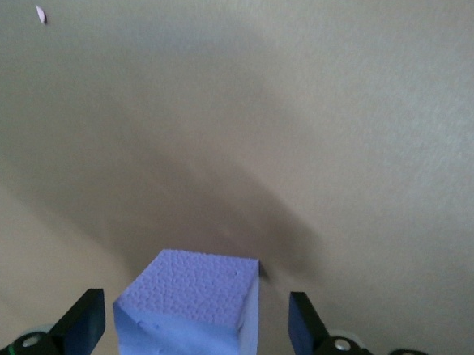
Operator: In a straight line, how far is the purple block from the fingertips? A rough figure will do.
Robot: Looks like 35 millimetres.
